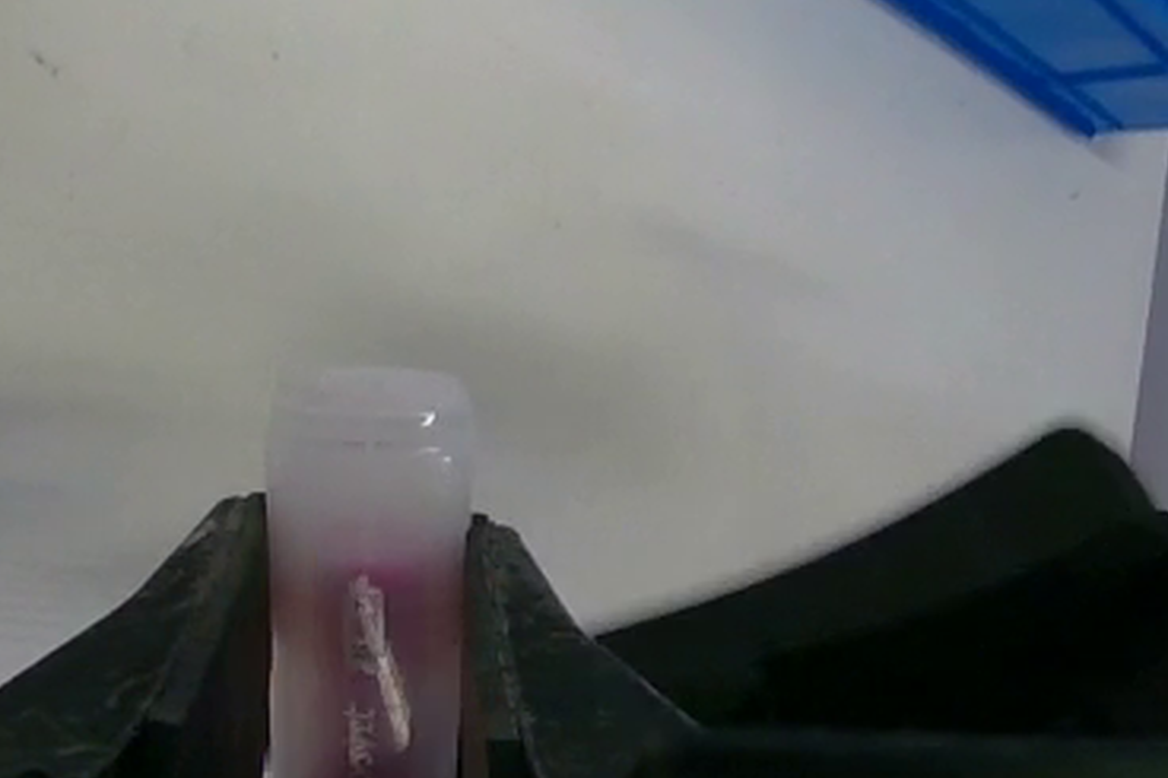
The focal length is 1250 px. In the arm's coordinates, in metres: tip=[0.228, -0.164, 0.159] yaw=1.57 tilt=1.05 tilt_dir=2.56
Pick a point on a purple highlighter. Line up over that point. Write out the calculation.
Purple highlighter: at (363, 462)
Where the gripper would land: (368, 541)
Error right in the image ≈ -0.008 m
Error up in the image ≈ 0.011 m
Image right, in the arm's axes = (cos(yaw), sin(yaw)) = (cos(1.57), sin(1.57)) = (0.001, 1.000)
Image up, in the arm's axes = (-sin(yaw), cos(yaw)) = (-1.000, 0.001)
Move = error right · image right + error up · image up = -0.008 · (0.001, 1.000) + 0.011 · (-1.000, 0.001) = (-0.011, -0.008) m
Target = tip + move = (0.228, -0.164) + (-0.011, -0.008) = (0.217, -0.172) m
Distance to move = √((-0.011)² + (-0.008)²) = 0.014 m
Already lined up (within 0.02 m)? 0.014 < 0.02, so yes
